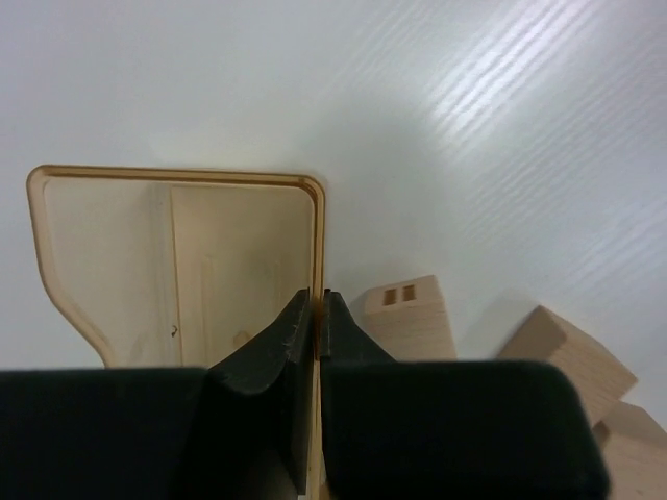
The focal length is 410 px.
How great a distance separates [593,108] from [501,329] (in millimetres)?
89

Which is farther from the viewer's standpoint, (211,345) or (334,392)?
(211,345)

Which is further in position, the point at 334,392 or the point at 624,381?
the point at 624,381

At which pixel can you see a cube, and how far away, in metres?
(409, 318), 0.151 metres

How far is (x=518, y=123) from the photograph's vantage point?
0.148m

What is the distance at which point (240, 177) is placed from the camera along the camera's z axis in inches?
6.20

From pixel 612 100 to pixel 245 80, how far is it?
13.4 cm

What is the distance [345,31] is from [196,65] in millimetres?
59

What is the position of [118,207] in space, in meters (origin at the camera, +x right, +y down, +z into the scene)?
(-0.092, -0.018, 0.170)

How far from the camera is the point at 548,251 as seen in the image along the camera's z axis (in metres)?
0.157

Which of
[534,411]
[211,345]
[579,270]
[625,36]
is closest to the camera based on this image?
[534,411]

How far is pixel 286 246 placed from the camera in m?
0.163

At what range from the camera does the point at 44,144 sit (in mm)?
175

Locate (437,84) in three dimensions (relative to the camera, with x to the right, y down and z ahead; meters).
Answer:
(0.036, -0.060, 0.148)

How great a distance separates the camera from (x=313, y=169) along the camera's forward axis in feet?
0.532

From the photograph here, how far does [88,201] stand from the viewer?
172mm

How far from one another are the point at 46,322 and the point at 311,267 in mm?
139

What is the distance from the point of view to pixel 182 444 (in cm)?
3.4
